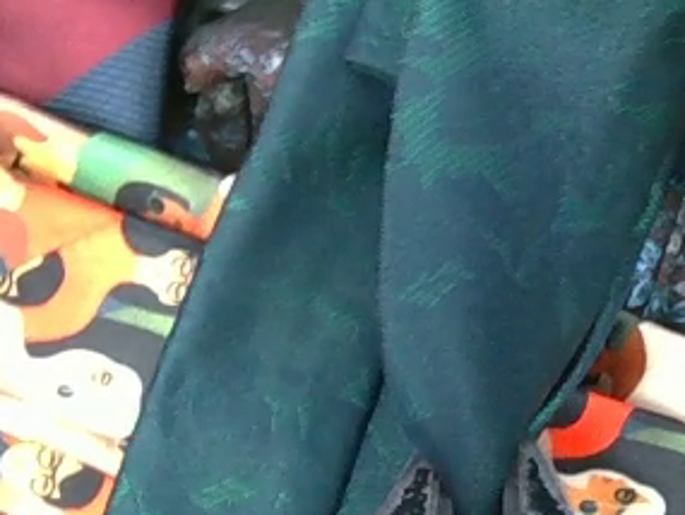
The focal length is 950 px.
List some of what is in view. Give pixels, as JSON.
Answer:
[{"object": "dark teal tie", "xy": [462, 107]}]

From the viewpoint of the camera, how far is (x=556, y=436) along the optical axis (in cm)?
14.4

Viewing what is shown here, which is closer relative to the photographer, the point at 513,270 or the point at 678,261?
the point at 513,270

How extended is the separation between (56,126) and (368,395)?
0.07 metres

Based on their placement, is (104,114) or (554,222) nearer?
(554,222)

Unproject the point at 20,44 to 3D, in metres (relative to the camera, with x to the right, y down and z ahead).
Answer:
(-0.050, -0.034, 0.165)

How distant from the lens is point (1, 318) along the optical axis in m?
0.16

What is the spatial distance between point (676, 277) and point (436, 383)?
0.07 metres

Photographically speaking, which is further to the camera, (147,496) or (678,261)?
(678,261)

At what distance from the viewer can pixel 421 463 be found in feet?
0.42

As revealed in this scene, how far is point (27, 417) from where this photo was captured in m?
0.16

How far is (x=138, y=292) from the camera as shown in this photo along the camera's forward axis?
155mm

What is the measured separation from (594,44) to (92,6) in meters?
0.08

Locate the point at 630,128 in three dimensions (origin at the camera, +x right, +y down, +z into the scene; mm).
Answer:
(41, -18, 130)

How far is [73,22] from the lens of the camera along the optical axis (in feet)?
0.54

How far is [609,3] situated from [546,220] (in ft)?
0.10

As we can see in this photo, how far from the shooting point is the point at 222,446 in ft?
0.48

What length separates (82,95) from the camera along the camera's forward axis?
6.44 inches
